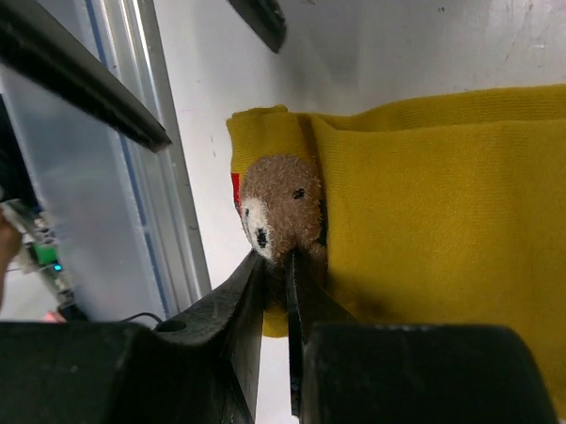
Query: What distance is the spot at (263, 356) from the camera at in inches? Format: JSON
Result: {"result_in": 8.7}
Query: What's the depth of the spot at (70, 127) in this frame in inches? Format: JSON
Result: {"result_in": 14.8}
Query: Need to know the nearer one: the spot at (266, 59) or the spot at (148, 248). Format: JSON
Result: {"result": "spot at (266, 59)"}
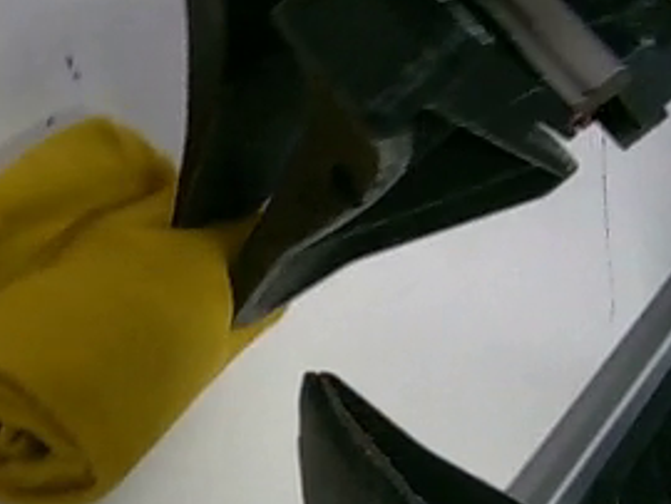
Query: What distance is the spot at (421, 314) from the camera at in inches? Format: JSON
Result: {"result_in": 12.4}
Query: What's the depth of the spot at (423, 83) in this frame in inches? Format: JSON
Result: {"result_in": 4.5}
Query: Need to know the nearer one: the spot at (217, 430) or the spot at (113, 433). Format: JSON
Result: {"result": "spot at (113, 433)"}
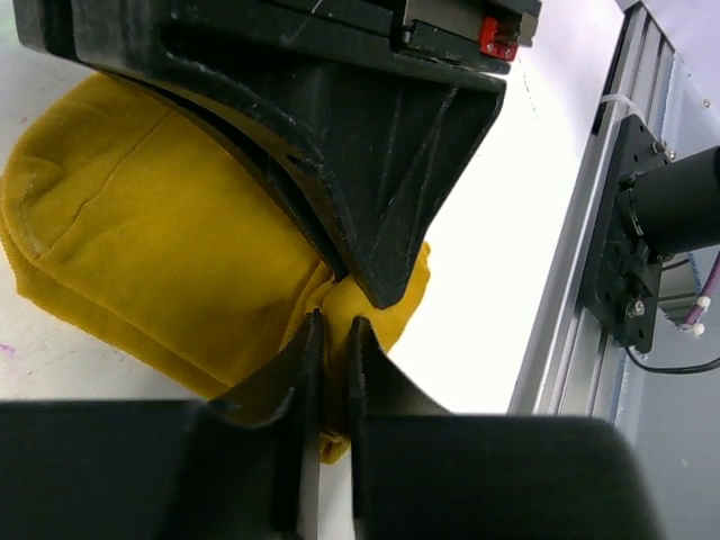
Query: What distance is the spot at (549, 32) from the camera at in inches? Format: JSON
Result: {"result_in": 13.4}
Query: What's the depth of the spot at (714, 234) in this frame in inches? Format: JSON
Result: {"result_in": 10.8}
Query: Need to know the nearer one: the spot at (303, 73) or the spot at (524, 35). Format: JSON
Result: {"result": "spot at (303, 73)"}
